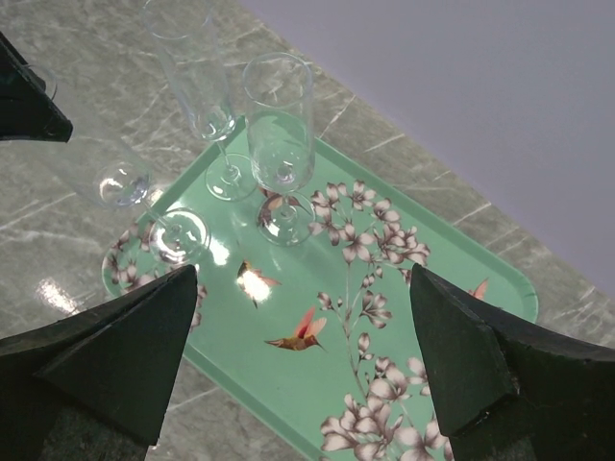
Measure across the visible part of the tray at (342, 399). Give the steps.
Real size ≈ 30.9 cm
Edge pixels: (250, 410), (397, 190)
Size in the image = √((397 - 250)² + (410 - 190)²) = 265 px
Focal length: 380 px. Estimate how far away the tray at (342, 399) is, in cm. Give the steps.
Distance = focal length × real size / size in the image = 380 × 30.9 / 265 = 44.3 cm
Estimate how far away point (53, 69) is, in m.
0.539
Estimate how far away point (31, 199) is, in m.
0.472
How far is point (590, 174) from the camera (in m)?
0.381
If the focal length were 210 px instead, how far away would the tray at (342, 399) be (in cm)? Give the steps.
Distance = focal length × real size / size in the image = 210 × 30.9 / 265 = 24.5 cm
